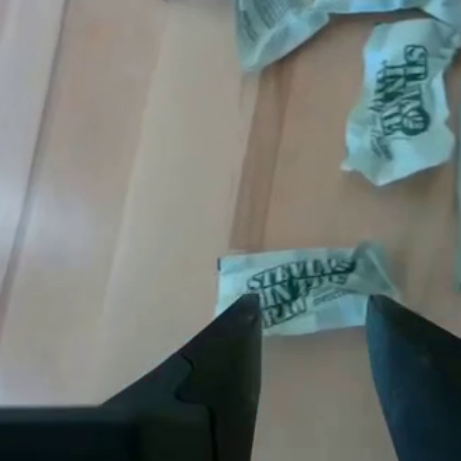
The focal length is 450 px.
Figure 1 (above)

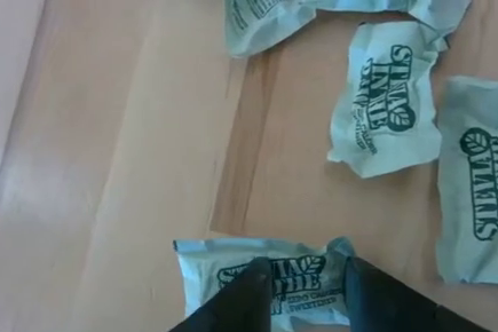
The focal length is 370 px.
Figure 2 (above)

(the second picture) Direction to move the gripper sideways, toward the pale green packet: right.
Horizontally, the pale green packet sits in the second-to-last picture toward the right.
